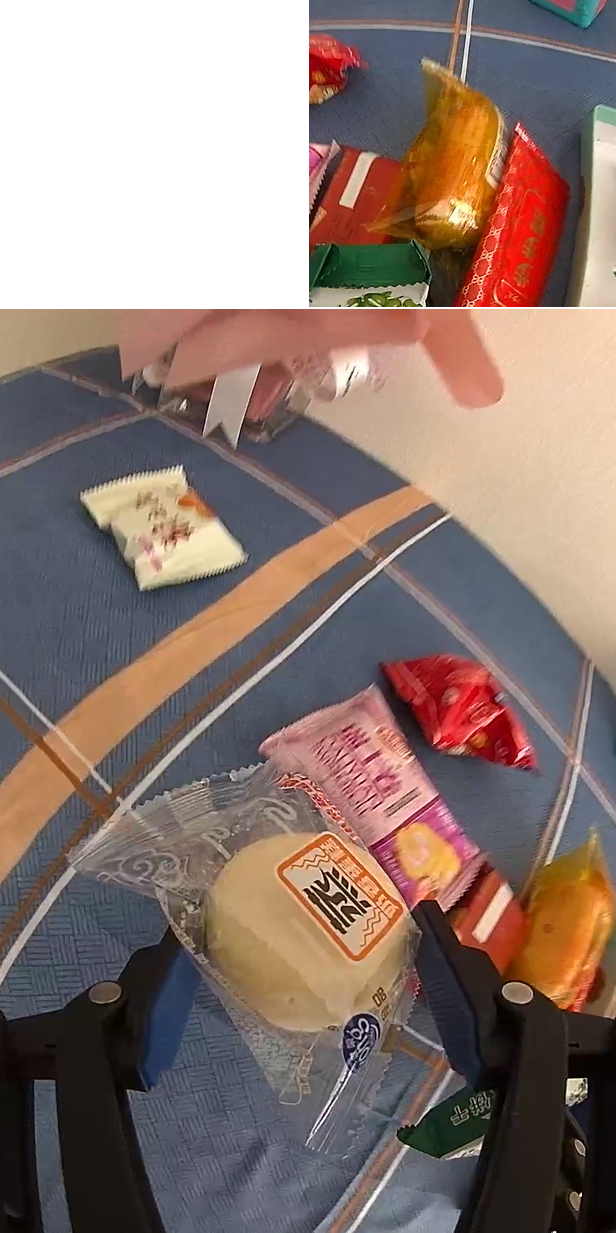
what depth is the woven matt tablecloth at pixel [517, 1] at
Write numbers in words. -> Thirty-one centimetres.
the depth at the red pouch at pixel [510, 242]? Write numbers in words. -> Fifteen centimetres.
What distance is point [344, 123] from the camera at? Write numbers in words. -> Twenty-two centimetres.
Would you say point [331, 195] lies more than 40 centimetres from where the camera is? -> No.
